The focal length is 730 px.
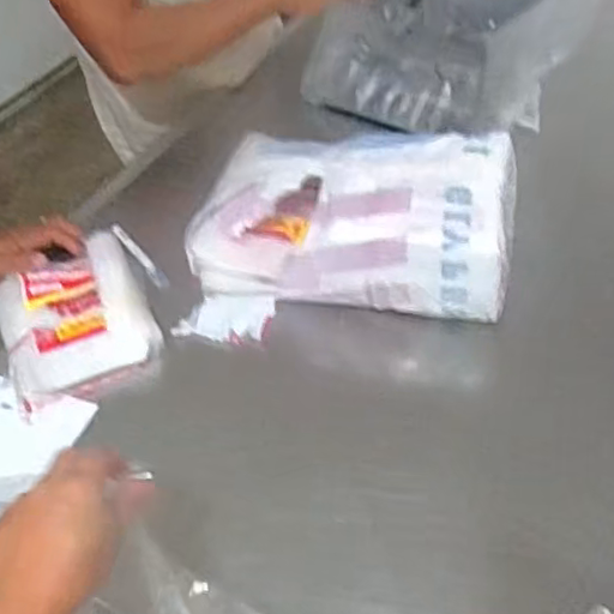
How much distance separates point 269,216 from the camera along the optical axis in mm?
805

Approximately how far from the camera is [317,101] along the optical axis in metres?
1.085

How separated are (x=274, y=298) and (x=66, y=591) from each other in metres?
0.439

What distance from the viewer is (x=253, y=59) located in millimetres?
1164

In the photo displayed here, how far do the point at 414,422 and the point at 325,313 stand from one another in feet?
0.516

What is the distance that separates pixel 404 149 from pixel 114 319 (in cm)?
36.2

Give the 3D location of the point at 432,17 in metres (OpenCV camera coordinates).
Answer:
(0.162, -0.372, 0.957)

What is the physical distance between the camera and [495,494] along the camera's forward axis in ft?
2.181

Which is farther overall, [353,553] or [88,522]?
[353,553]

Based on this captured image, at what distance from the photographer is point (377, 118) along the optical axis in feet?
3.435

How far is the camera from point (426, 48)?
980 millimetres

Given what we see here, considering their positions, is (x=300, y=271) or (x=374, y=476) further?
(x=300, y=271)

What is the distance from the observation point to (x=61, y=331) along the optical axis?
0.789 m

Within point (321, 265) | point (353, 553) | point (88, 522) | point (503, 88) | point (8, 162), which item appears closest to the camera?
point (88, 522)

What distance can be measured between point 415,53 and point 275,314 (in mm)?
435

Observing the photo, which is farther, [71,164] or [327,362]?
[71,164]

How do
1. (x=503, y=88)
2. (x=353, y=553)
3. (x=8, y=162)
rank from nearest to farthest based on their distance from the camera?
(x=353, y=553), (x=503, y=88), (x=8, y=162)

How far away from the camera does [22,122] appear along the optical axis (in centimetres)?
242.3

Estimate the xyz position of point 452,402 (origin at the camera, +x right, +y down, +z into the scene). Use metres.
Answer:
(0.150, 0.098, 0.745)

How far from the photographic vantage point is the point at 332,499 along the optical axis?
673mm

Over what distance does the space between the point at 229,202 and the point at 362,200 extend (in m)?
0.162

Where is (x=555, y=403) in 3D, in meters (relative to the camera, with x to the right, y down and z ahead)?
(0.245, 0.095, 0.711)

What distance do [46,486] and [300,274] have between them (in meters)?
0.384
